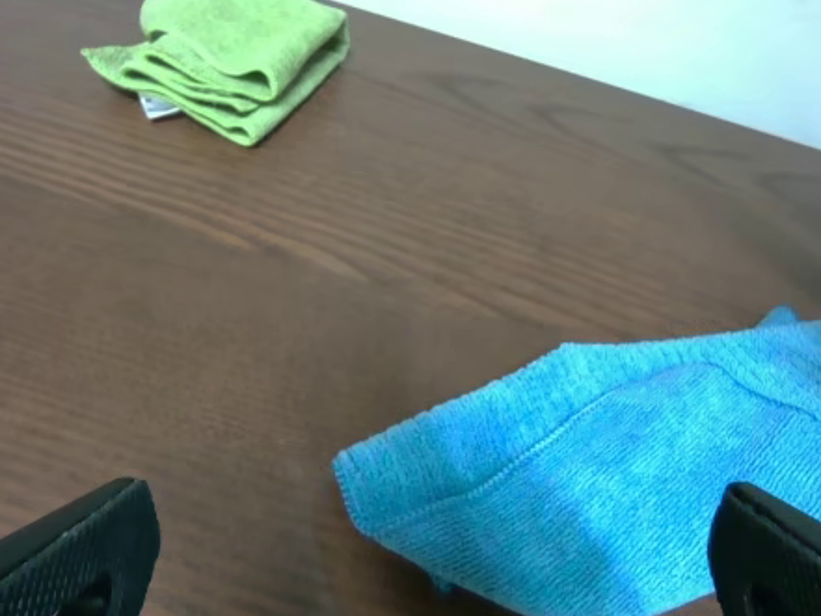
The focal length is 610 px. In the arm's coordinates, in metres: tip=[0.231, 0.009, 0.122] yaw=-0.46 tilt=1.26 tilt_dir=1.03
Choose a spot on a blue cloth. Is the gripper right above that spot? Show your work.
Blue cloth: pixel (646, 466)
Spot straight below the gripper: below the image
Offset right in the image: about 0.116 m
Offset up in the image: about 0.081 m
Image right, in the arm's axes = (cos(yaw), sin(yaw)) = (cos(-0.46), sin(-0.46)) = (0.896, -0.444)
Image up, in the arm's axes = (-sin(yaw), cos(yaw)) = (0.444, 0.896)
Move = offset right * image right + offset up * image up = 0.116 * (0.896, -0.444) + 0.081 * (0.444, 0.896) = (0.140, 0.021) m
New position = tip + move = (0.231, 0.009) + (0.140, 0.021) = (0.371, 0.030) m
Length of the move = sqrt(0.140^2 + 0.021^2) = 0.142 m
Lined up (within 0.02 m)? 0.142 >= 0.02, so no
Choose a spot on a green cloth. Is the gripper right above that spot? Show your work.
Green cloth: pixel (226, 54)
Spot straight below the gripper: below the image
Offset right in the image: about -0.109 m
Offset up in the image: about 0.337 m
Image right, in the arm's axes = (cos(yaw), sin(yaw)) = (cos(-0.46), sin(-0.46)) = (0.896, -0.444)
Image up, in the arm's axes = (-sin(yaw), cos(yaw)) = (0.444, 0.896)
Move = offset right * image right + offset up * image up = -0.109 * (0.896, -0.444) + 0.337 * (0.444, 0.896) = (0.052, 0.350) m
New position = tip + move = (0.231, 0.009) + (0.052, 0.350) = (0.283, 0.359) m
Length of the move = sqrt(0.052^2 + 0.350^2) = 0.354 m
Lined up (within 0.02 m)? 0.354 >= 0.02, so no
